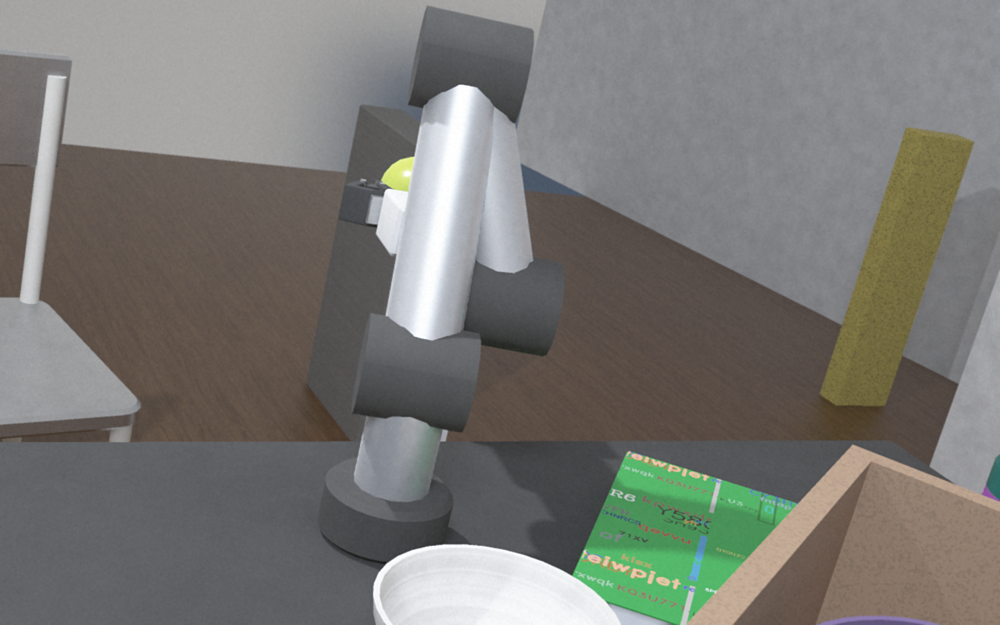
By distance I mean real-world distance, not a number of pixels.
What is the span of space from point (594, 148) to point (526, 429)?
2680mm

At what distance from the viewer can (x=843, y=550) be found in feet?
2.201

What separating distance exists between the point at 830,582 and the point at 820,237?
4340 millimetres

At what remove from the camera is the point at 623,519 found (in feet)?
2.823

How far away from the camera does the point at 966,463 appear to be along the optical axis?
10.862 ft

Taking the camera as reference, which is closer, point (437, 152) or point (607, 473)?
point (437, 152)

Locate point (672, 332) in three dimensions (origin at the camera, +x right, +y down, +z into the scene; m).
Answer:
(0.539, 0.062, 4.300)

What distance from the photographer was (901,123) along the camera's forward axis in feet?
15.144

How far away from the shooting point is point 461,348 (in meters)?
0.784

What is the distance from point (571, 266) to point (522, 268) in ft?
12.917

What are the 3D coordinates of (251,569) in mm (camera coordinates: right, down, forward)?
(-139, 143, 765)

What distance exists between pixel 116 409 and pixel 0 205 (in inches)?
93.66

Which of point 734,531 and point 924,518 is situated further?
point 734,531

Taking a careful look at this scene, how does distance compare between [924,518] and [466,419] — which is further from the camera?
[466,419]

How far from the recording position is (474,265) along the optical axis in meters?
0.823

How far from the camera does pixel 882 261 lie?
3.844m

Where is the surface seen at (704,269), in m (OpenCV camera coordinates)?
(0.763, -0.162, 5.127)

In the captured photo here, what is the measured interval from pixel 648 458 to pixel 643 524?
0.352 ft

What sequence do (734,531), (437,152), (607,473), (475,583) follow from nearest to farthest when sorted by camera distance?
(475,583), (437,152), (734,531), (607,473)

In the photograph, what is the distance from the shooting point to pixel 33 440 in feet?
8.862

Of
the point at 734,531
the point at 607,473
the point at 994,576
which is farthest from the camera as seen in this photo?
the point at 607,473

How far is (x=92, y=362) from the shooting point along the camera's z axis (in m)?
1.984

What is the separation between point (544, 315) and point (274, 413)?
2318 mm
